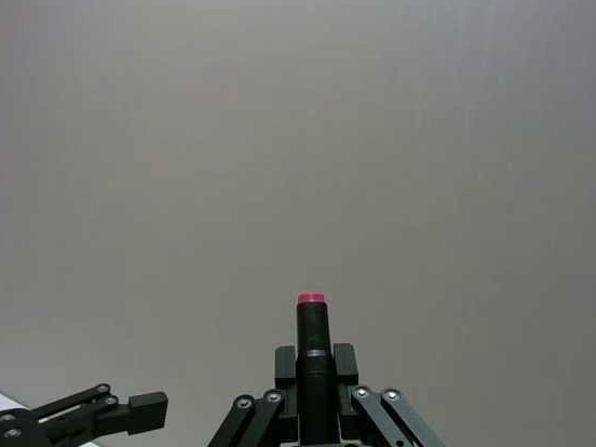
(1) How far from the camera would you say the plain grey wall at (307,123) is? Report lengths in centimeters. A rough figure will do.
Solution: 37 centimeters
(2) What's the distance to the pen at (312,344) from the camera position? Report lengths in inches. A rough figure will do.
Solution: 6 inches
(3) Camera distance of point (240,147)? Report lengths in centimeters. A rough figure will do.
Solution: 40 centimeters
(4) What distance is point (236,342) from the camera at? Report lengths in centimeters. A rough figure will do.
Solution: 40 centimeters
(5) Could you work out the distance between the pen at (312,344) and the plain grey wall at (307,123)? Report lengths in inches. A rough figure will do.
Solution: 10 inches
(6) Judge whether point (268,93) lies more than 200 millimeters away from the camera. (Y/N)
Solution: Y
